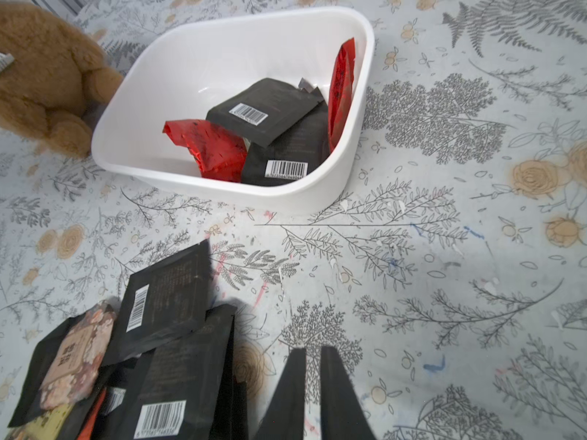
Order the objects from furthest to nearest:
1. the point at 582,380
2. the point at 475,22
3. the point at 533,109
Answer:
1. the point at 475,22
2. the point at 533,109
3. the point at 582,380

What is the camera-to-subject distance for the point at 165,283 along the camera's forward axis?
22.7 centimetres

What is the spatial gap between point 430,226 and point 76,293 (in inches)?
13.58

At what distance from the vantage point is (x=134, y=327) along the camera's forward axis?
0.701ft

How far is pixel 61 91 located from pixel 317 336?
1.309ft

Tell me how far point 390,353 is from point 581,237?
14.1 cm

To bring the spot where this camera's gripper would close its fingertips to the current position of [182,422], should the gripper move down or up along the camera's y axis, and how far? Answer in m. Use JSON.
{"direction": "down", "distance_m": 0.063}

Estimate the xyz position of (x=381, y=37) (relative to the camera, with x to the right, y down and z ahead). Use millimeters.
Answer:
(96, -184, 259)

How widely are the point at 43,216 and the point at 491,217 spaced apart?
492mm

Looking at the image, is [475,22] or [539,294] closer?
[539,294]

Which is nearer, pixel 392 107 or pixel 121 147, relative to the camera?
pixel 392 107

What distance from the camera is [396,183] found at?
0.646ft

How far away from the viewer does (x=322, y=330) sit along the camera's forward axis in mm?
178

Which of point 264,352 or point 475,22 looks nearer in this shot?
point 264,352

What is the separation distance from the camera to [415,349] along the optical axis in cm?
15.4

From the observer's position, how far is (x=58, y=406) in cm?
20.5

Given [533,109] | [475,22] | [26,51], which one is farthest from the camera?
[26,51]

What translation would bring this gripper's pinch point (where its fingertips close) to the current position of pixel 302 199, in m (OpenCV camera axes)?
(-0.002, -0.064, 0.071)

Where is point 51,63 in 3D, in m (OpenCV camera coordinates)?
(-0.270, -0.164, 0.299)

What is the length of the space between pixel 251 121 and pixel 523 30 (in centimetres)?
25.8

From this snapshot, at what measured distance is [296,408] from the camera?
0.065m

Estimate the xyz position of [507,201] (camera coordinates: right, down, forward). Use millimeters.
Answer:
(154, -13, 165)

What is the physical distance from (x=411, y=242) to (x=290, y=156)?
0.392ft

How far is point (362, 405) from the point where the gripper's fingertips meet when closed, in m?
0.091

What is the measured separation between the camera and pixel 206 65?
29.1 centimetres

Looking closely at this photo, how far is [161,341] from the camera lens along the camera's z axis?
19.5cm

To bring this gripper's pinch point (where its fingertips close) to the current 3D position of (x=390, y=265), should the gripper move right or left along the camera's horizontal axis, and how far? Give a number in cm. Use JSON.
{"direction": "right", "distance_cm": 6.4}
